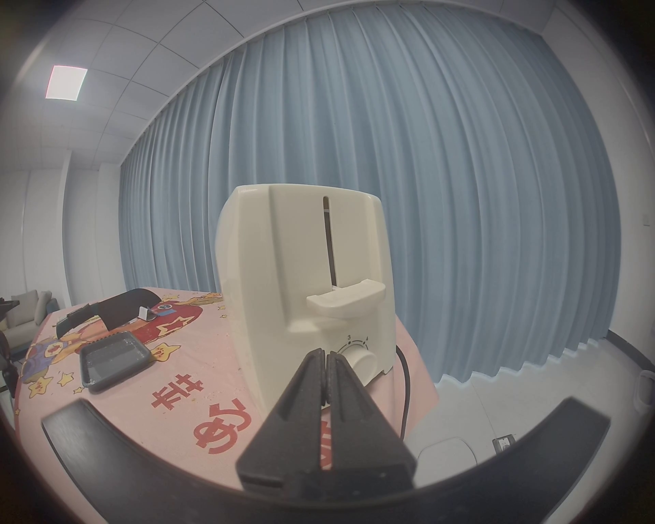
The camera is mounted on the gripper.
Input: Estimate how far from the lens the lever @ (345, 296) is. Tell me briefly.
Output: Depth: 0.096 meters.
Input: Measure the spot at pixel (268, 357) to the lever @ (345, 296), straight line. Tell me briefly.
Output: ~0.053 meters
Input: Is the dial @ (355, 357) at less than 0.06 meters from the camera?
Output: No.
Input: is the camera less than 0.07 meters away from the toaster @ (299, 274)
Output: No.
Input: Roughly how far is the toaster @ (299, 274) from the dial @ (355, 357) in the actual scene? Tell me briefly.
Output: 0.062 meters
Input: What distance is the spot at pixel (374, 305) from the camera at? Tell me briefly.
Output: Looks like 0.099 meters.
